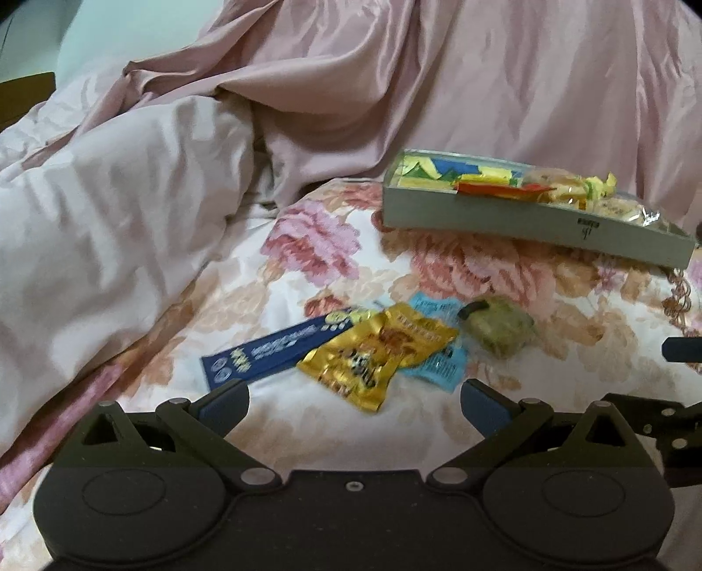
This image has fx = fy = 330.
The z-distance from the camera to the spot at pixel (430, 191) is 242 millimeters.
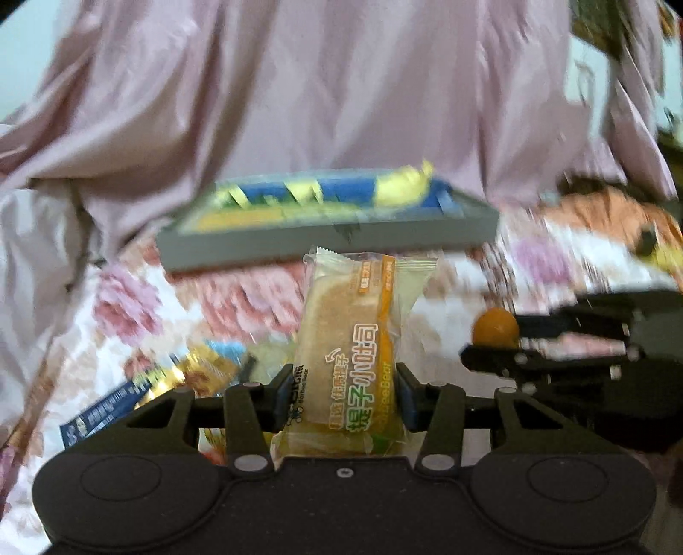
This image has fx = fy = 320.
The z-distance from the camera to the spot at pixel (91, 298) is 319 millimeters.
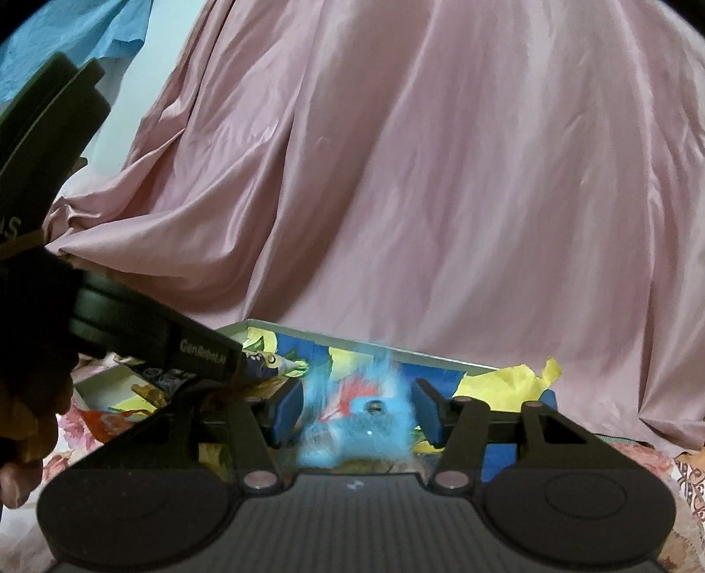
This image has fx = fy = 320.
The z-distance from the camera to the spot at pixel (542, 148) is 313 millimeters.
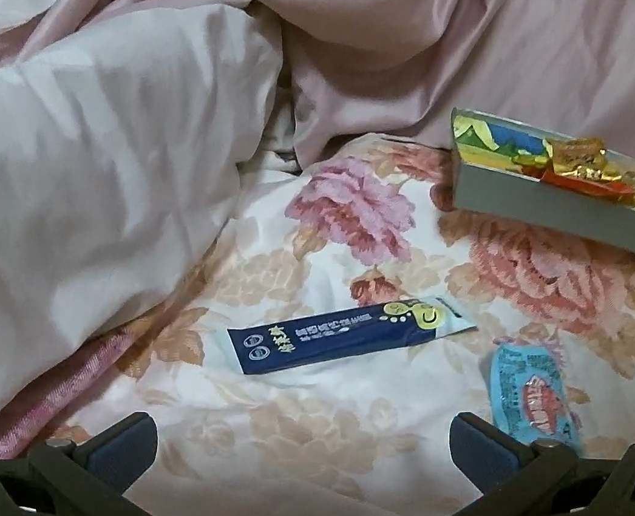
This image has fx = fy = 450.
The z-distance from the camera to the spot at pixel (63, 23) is 314 millimeters.
